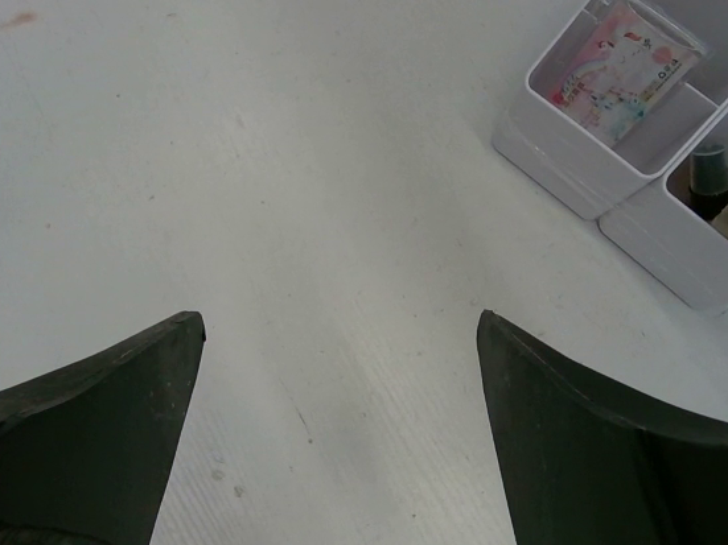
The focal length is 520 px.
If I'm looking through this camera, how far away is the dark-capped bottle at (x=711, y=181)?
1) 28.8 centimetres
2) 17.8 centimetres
1
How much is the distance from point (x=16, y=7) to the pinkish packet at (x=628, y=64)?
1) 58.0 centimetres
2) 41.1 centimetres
2
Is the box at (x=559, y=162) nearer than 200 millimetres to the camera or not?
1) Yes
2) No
2
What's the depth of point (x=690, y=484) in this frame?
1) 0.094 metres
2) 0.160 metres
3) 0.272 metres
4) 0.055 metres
4
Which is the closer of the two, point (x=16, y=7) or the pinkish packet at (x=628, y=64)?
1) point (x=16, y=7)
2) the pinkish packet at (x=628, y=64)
2
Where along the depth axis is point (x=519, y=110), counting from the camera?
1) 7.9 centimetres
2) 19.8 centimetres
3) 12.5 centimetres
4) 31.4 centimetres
4
